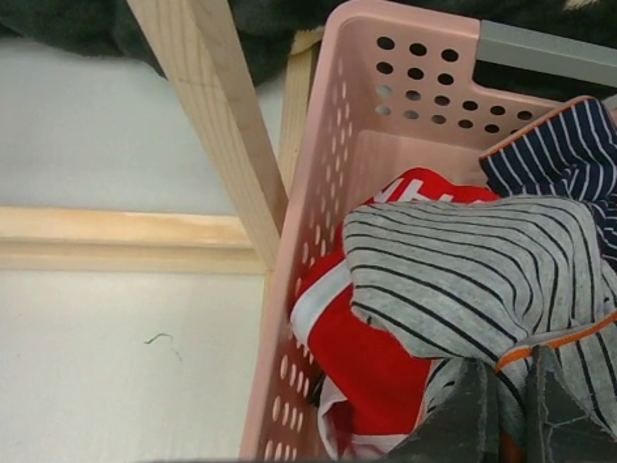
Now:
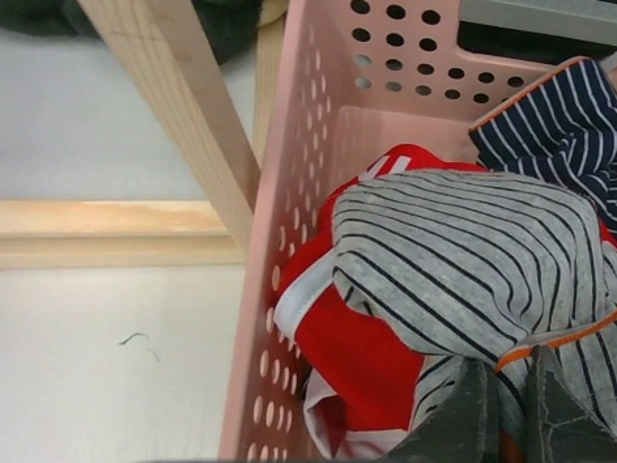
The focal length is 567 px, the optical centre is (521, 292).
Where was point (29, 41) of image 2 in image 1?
[77, 60]
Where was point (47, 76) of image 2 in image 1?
[91, 92]
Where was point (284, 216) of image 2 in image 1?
[307, 232]
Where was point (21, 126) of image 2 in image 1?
[65, 137]
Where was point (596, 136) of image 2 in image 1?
[597, 169]
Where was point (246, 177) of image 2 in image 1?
[274, 195]
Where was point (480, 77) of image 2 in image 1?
[492, 110]
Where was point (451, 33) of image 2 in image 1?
[468, 70]
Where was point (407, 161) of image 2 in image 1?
[419, 184]
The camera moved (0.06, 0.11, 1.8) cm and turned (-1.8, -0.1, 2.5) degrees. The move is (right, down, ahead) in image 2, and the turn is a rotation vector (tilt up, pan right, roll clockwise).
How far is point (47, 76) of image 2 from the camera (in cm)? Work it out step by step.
In image 1: (91, 92)
Lens distortion: small
With the camera's turn undone = (91, 92) rotated by (1.8, 0.1, -2.5) degrees = (79, 91)
Parallax in x = 79 - 47 = 32 px
Pixels from centre = 79 - 521 = -442 px
Depth = (focal length · move right - pixels from centre · move ahead) / parallax = (567 · 0.06 - (-442) · 1.8) / 32 = (34.02 - (-795.6)) / 32 = 829.62 / 32 = 25.9 cm
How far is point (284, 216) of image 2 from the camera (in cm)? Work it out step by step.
In image 1: (307, 232)
Lens distortion: small
With the camera's turn undone = (307, 232) rotated by (1.8, 0.1, -2.5) degrees = (305, 223)
Parallax in x = 305 - 284 = 21 px
Pixels from centre = 305 - 521 = -216 px
Depth = (focal length · move right - pixels from centre · move ahead) / parallax = (567 · 0.06 - (-216) · 1.8) / 21 = (34.02 - (-388.8)) / 21 = 422.82 / 21 = 20.1 cm
